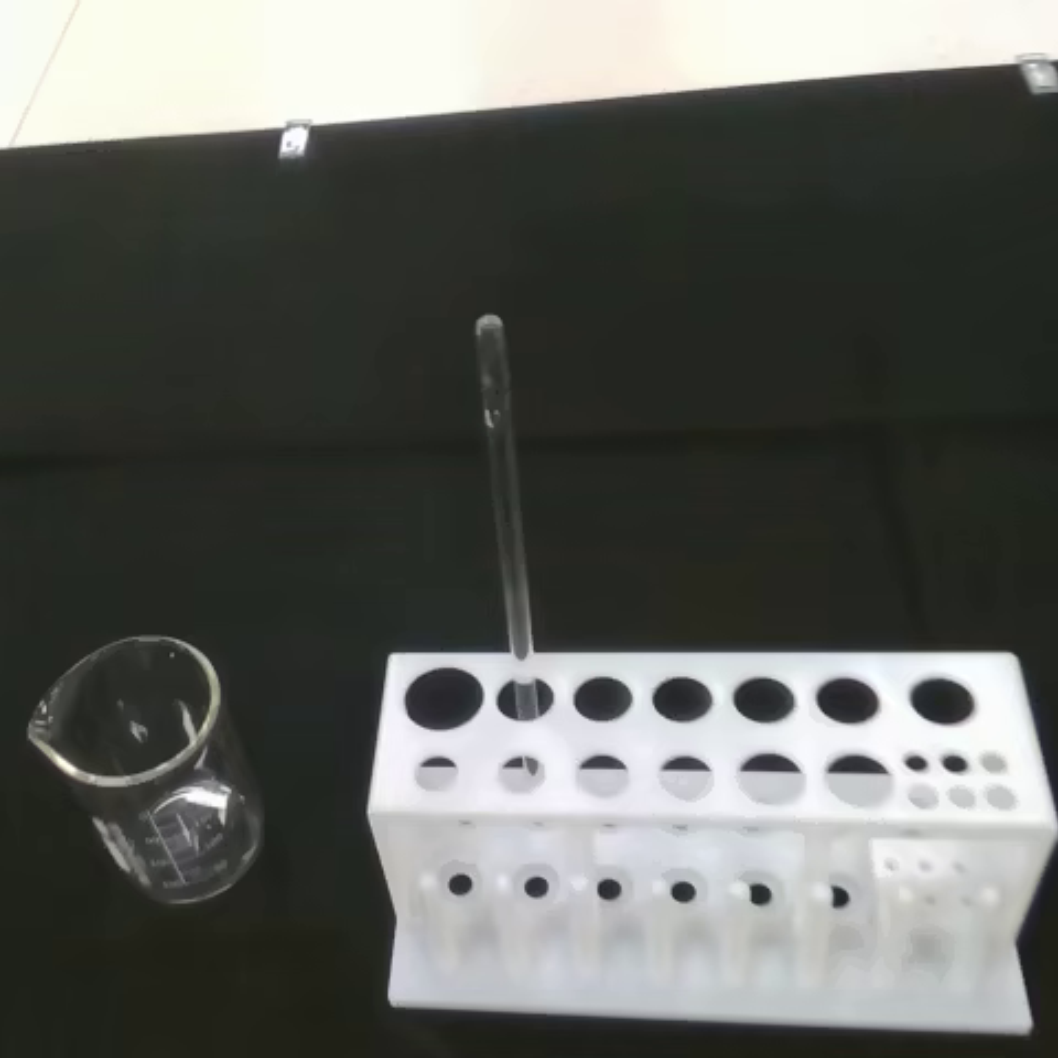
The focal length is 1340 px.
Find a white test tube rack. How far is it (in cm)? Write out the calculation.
Position in the image: (702, 840)
Endpoints: (373, 834), (1054, 843)
Apparent size = √((1054 − 373)² + (843 − 834)²) = 681 px
Actual size ≈ 22.6 cm
Distance = focal length × actual size ÷ apparent size = 1340 × 22.6 ÷ 681 = 44.5 cm
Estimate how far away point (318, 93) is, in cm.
102.6
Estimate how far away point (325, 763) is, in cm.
59.3
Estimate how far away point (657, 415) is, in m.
0.719
